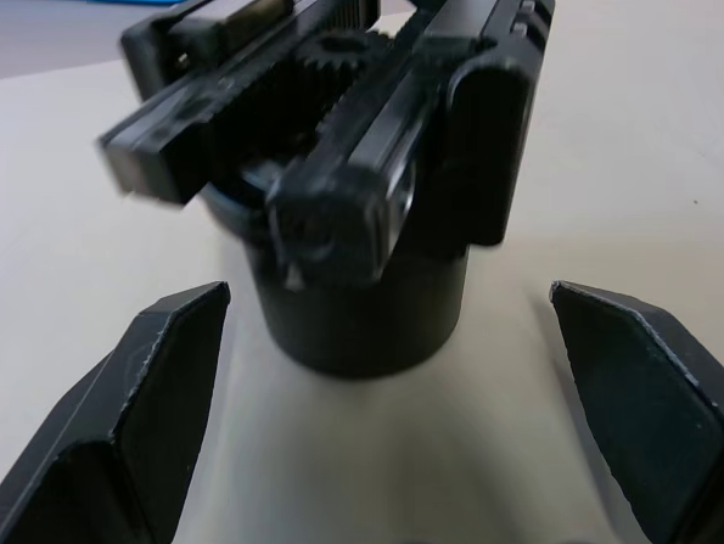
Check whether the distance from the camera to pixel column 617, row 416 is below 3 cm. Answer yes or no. No
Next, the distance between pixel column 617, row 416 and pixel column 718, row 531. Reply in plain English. About 2.0 cm apart.
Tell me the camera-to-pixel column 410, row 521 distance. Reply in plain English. Looks like 8.5 cm.
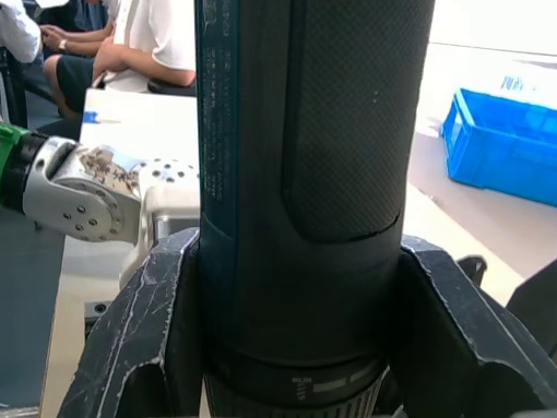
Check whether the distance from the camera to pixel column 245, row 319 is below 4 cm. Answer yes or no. No
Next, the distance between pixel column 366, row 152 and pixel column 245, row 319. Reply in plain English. About 3.3 cm apart.
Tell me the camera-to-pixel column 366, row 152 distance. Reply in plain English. Looks like 6.0 cm.
